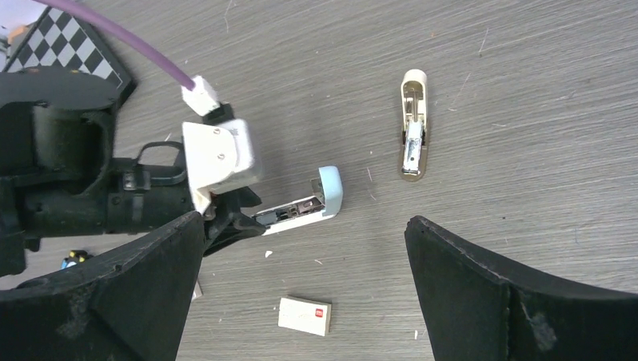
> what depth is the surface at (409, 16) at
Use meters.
It's about 0.402 m away.
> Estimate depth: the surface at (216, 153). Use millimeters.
It's roughly 226 mm from the lens.
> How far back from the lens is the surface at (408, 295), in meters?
0.351 m from the camera.
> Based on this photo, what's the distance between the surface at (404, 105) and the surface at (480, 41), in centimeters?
Around 11.8 cm, point to point.
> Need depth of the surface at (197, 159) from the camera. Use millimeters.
Maybe 226 mm.
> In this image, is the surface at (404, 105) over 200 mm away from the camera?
Yes
